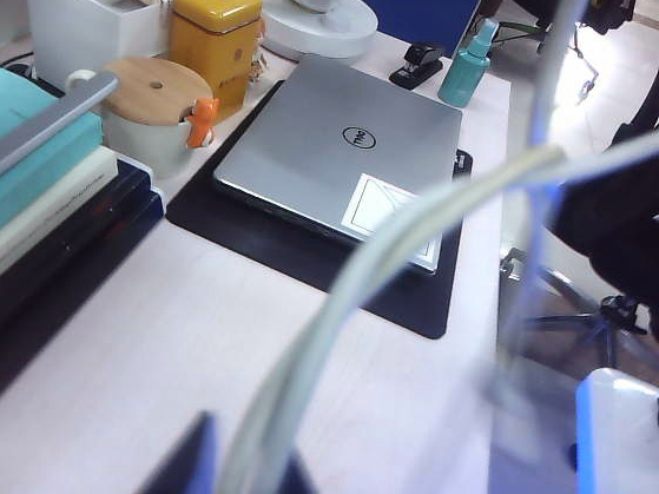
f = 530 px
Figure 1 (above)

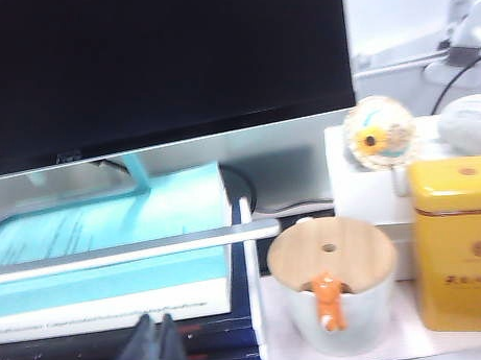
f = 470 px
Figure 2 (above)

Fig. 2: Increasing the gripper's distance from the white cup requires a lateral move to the left.
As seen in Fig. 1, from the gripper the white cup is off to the left.
